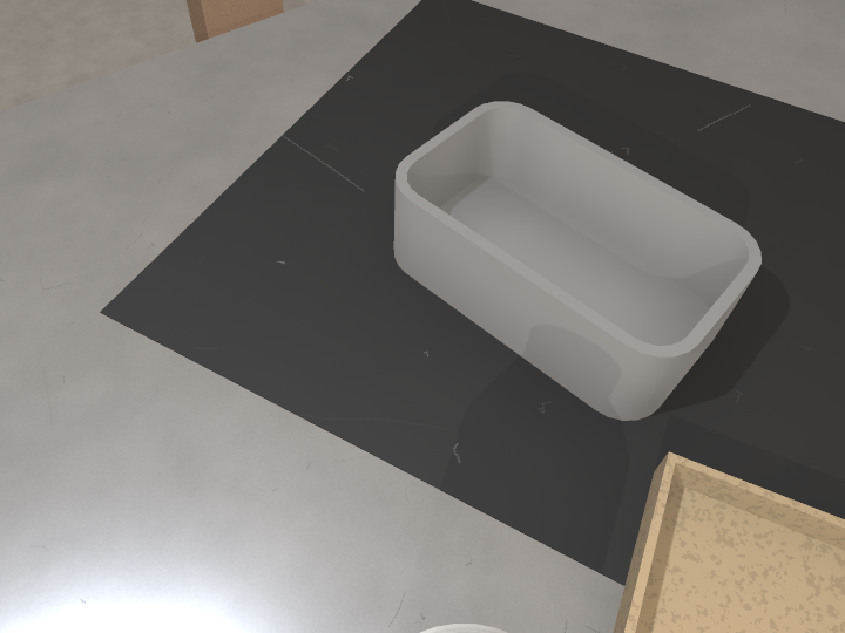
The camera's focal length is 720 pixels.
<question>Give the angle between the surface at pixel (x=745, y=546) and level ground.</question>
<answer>around 0 degrees</answer>
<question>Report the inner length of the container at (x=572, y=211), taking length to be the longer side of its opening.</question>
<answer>around 137 mm</answer>
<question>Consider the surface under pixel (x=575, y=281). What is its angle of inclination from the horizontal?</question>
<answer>around 0 degrees</answer>
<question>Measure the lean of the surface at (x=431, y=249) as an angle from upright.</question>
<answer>around 0 degrees</answer>
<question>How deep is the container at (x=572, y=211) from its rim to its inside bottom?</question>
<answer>around 44 mm</answer>
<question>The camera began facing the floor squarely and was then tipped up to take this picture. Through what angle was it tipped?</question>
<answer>around 37 degrees</answer>
